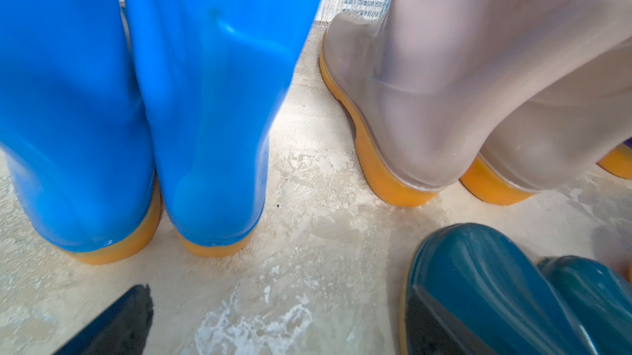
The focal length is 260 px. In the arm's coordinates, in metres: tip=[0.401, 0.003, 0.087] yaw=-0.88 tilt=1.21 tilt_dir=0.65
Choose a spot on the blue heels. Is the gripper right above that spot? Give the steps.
Blue heels: at (145, 208)
Going straight down, the gripper lands at: (264, 338)
Gap right in the picture ~ -0.073 m
Gap up in the picture ~ 0.051 m
Picture right, in the arm's axes = (cos(yaw), sin(yaw)) = (cos(-0.88), sin(-0.88)) = (0.637, -0.771)
Picture up, in the arm's axes = (-sin(yaw), cos(yaw)) = (0.771, 0.637)
Move = gap right * picture right + gap up * picture up = -0.073 * (0.637, -0.771) + 0.051 * (0.771, 0.637) = (-0.007, 0.089) m
Goal = tip + move = (0.401, 0.003) + (-0.007, 0.089) = (0.394, 0.092) m
Length of the move = sqrt((-0.007)**2 + 0.089**2) = 0.089 m
Lined up (within 0.02 m)? 0.089 >= 0.02, so no
